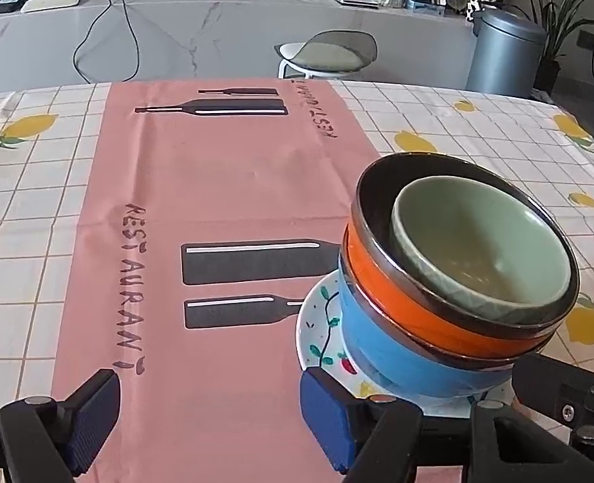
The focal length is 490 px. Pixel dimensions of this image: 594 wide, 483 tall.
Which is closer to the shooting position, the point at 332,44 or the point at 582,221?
the point at 582,221

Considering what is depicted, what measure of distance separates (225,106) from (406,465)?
1.703ft

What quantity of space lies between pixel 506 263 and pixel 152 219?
0.864ft

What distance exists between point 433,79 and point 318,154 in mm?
1416

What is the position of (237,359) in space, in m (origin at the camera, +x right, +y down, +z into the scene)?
(-0.035, 0.070, 0.287)

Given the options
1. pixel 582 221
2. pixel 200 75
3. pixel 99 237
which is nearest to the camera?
pixel 99 237

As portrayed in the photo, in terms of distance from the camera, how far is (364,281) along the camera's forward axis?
0.716 ft

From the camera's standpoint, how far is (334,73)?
4.405 ft

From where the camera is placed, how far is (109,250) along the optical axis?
0.345 m

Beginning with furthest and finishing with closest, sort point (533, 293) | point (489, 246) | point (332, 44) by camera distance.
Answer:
point (332, 44) → point (489, 246) → point (533, 293)

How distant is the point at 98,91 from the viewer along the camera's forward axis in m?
0.557

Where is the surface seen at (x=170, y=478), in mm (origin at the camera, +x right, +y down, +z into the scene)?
(-60, 120, 222)

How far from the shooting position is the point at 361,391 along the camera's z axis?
0.263 metres

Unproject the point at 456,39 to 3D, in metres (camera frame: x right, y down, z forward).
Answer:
(0.606, -0.729, 1.628)

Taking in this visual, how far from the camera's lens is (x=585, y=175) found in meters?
0.564

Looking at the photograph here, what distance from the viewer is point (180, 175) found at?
430 mm

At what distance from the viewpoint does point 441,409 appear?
25.9cm

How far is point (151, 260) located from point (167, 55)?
51.87 inches

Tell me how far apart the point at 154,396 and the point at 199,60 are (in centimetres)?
144.1

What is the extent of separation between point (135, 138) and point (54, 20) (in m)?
1.166

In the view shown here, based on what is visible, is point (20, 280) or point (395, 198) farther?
point (20, 280)

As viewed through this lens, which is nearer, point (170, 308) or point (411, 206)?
point (411, 206)

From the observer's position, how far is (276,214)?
0.402m
